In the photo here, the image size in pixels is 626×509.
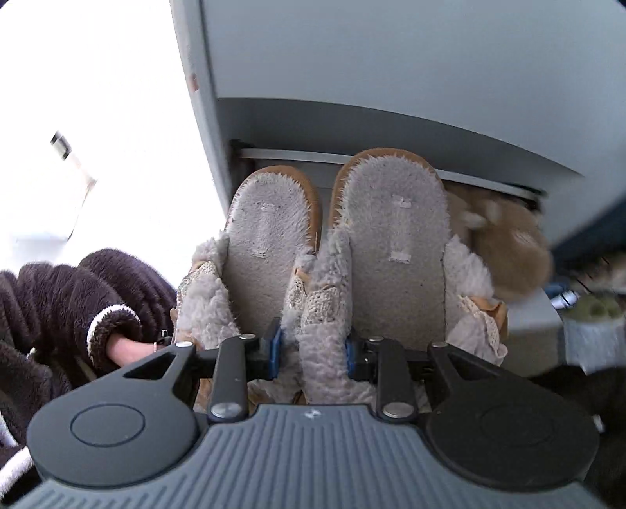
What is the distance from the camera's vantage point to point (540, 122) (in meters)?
0.201

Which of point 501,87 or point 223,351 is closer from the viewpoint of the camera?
point 223,351

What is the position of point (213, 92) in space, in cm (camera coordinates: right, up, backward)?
(-8.4, 14.3, -22.1)

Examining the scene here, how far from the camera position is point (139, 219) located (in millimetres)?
1018

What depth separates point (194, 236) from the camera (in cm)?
98.5

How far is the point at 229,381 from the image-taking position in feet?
0.221

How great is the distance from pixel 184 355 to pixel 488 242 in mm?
353

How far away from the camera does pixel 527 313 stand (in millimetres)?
312

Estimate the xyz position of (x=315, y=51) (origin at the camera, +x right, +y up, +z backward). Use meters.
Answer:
(0.005, 0.152, -0.180)

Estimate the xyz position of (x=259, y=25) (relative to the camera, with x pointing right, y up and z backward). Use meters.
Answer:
(-0.035, 0.163, -0.159)

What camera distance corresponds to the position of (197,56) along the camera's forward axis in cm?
18.0

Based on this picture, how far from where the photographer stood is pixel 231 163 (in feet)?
1.078

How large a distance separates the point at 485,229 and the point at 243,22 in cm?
33.7

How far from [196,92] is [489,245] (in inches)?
14.22

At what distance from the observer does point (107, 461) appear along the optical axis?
35 mm

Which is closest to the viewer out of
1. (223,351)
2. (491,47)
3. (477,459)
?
(477,459)

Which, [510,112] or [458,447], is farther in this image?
[510,112]

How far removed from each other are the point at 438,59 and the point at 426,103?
48 millimetres

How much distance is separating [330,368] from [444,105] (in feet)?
0.771

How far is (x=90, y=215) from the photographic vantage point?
1.033 metres

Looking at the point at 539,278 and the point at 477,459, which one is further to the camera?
the point at 539,278

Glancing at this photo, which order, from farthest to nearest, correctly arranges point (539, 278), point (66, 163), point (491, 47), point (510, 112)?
1. point (66, 163)
2. point (539, 278)
3. point (510, 112)
4. point (491, 47)

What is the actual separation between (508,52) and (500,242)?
237 millimetres
